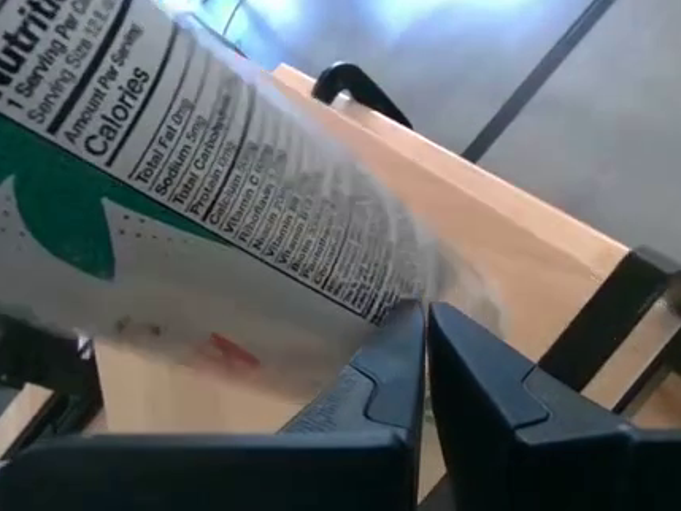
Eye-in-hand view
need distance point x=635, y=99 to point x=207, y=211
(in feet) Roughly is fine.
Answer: around 5 feet
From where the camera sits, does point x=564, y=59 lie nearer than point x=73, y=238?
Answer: no
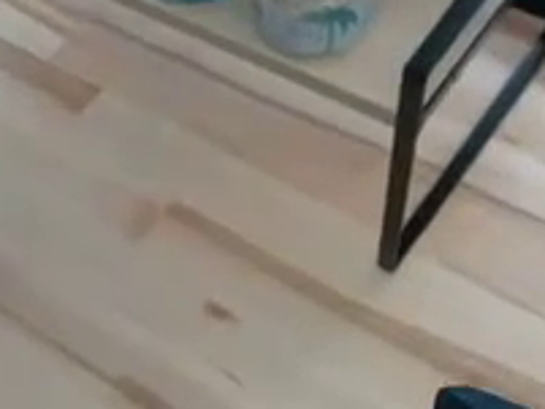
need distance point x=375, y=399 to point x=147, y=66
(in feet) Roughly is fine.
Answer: around 1 foot
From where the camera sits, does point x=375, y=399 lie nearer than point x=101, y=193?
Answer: yes
